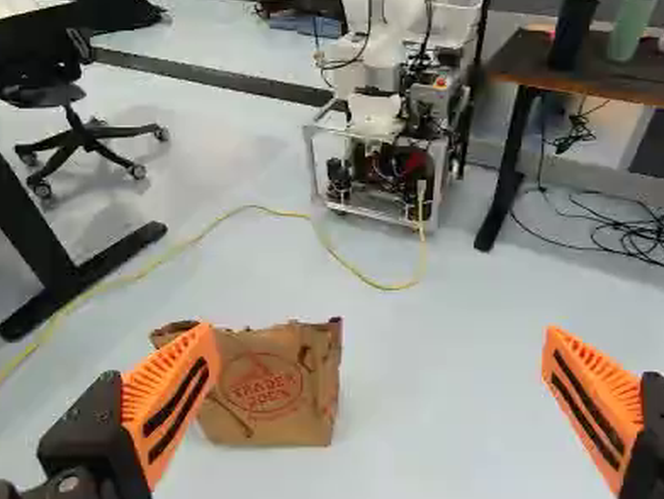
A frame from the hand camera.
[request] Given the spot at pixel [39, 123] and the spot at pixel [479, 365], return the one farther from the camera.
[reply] The spot at pixel [39, 123]
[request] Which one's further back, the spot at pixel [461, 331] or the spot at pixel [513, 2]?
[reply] The spot at pixel [513, 2]
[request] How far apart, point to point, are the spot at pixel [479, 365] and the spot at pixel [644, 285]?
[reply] 0.68 m
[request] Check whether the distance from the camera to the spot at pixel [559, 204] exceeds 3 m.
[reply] No
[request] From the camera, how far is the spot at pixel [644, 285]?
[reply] 1.25 m
